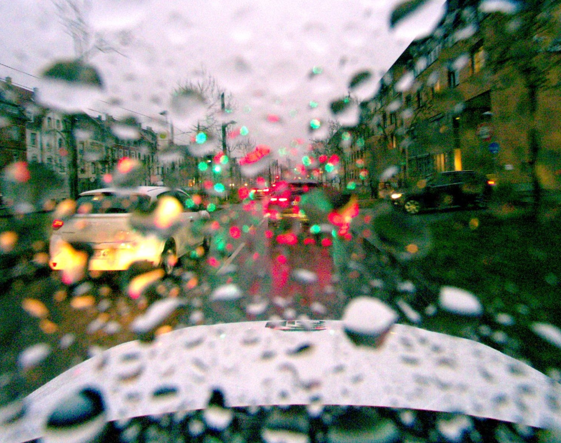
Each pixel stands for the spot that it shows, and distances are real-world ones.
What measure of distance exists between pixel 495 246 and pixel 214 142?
29459 millimetres

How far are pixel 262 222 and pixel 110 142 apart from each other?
28808 millimetres

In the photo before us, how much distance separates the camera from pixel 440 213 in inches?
529

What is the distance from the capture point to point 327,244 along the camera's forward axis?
981cm

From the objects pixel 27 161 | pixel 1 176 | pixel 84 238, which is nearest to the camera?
pixel 84 238

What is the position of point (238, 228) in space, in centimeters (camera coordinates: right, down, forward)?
(-110, 16, 978)

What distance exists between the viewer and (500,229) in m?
8.28

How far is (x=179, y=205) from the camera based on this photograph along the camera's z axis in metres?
6.48

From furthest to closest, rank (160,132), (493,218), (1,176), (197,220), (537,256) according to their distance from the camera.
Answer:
(1,176)
(160,132)
(493,218)
(197,220)
(537,256)

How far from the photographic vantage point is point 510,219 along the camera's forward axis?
937cm

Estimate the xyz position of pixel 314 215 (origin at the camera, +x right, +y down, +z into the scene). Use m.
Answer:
(0.89, -0.18, 9.76)

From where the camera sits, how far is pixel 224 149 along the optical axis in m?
33.4

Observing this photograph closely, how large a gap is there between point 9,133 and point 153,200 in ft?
184

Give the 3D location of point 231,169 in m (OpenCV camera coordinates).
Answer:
(-4.49, -4.70, 33.44)

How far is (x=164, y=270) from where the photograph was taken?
5354 mm

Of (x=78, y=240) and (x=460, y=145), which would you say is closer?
(x=78, y=240)

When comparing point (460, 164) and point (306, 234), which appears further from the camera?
point (460, 164)

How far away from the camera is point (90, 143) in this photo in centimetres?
6723

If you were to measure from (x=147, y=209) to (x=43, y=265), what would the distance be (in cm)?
145

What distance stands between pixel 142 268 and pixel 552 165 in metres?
25.2

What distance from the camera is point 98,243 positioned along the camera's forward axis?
505 centimetres

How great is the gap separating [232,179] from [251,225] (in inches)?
962

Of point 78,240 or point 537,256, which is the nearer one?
point 78,240
